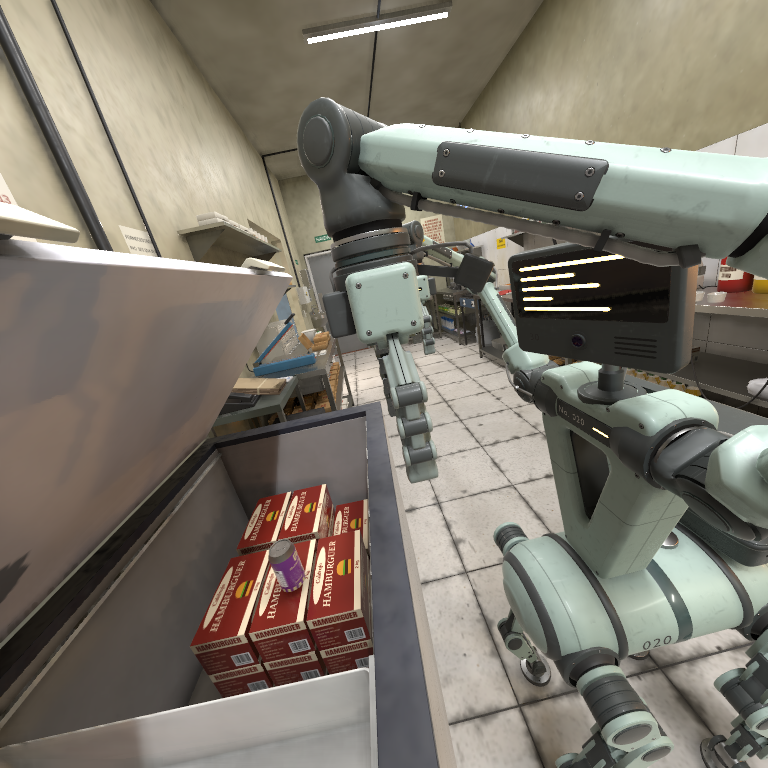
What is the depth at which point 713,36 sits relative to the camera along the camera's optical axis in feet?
5.36

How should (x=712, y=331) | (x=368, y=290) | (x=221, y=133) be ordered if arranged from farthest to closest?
(x=221, y=133) → (x=712, y=331) → (x=368, y=290)

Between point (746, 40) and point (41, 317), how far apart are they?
9.705 feet

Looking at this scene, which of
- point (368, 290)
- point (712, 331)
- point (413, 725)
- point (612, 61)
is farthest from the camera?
point (612, 61)

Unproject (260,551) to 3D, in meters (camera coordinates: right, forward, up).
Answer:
(-0.394, 0.968, -0.534)

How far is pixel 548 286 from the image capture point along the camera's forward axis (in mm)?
501

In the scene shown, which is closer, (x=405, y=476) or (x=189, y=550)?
(x=189, y=550)

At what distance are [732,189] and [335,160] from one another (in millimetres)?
199

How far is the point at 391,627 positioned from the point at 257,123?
190.78 inches

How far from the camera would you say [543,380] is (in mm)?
673

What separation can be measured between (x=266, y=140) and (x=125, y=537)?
489.1 centimetres

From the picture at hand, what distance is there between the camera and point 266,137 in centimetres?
389.5

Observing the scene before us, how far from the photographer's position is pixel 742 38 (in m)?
1.53

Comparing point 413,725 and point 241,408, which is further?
point 241,408

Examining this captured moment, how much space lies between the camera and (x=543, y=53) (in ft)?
9.17

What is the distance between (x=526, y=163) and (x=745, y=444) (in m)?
0.38

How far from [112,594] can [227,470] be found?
54.3 cm

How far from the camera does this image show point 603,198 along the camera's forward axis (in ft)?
0.48

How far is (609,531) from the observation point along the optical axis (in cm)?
56.8

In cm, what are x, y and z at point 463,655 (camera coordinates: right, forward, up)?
(29.1, 111.3, -99.5)

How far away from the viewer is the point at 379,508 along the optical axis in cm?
64.4

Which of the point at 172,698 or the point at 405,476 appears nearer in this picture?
the point at 172,698

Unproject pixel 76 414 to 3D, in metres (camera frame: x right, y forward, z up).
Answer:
(-0.364, 0.359, -0.036)
